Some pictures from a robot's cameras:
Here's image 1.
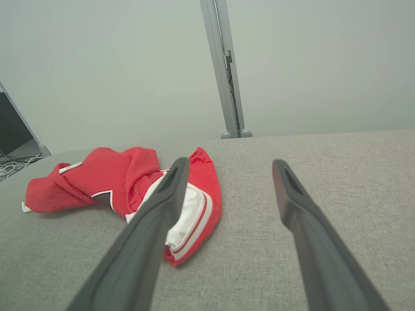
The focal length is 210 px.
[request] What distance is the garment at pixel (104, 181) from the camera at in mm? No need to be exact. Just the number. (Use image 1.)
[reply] 297
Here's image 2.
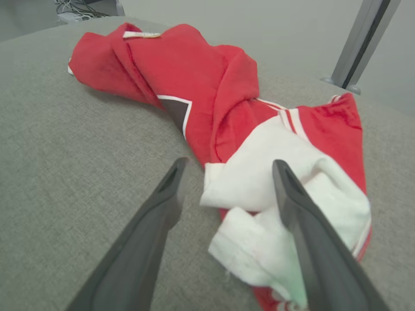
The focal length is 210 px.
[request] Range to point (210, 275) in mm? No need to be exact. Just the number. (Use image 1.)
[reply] 196
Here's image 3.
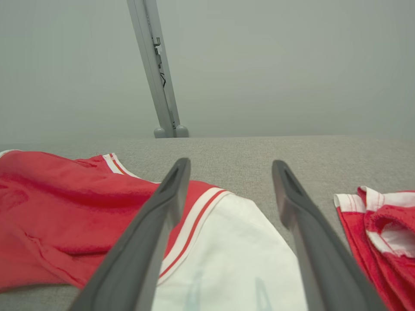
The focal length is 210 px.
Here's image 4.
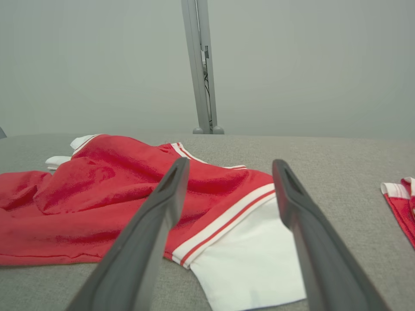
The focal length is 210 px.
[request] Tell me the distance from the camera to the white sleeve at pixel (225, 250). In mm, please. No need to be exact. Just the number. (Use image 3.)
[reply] 181
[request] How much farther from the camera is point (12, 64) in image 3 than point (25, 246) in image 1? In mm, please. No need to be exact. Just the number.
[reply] 388
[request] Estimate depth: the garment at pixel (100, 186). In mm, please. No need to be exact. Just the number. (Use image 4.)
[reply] 309
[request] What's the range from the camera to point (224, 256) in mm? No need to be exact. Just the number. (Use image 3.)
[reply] 178
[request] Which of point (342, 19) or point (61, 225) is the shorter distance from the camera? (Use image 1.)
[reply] point (61, 225)
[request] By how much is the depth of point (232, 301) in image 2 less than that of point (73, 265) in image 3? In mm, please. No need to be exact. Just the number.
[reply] 70
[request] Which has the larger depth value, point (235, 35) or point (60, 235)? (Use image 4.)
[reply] point (235, 35)
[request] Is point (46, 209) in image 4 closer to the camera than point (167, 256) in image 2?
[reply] no
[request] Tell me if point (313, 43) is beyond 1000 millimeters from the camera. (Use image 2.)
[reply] no
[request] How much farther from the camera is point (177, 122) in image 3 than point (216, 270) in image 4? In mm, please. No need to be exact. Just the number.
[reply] 538
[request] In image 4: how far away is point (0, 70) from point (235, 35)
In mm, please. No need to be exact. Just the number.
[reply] 917
